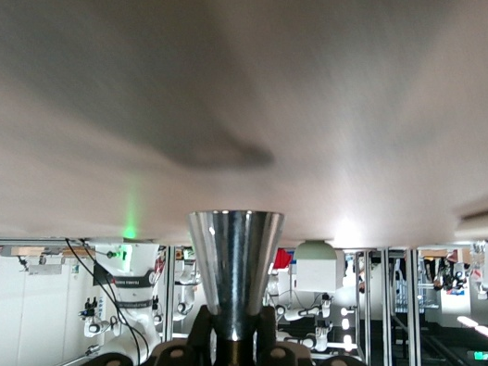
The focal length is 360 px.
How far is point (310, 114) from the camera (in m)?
0.09
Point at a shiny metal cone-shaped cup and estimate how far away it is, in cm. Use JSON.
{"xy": [235, 242], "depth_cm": 13.0}
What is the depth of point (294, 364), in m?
0.11
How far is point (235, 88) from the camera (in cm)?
7.9
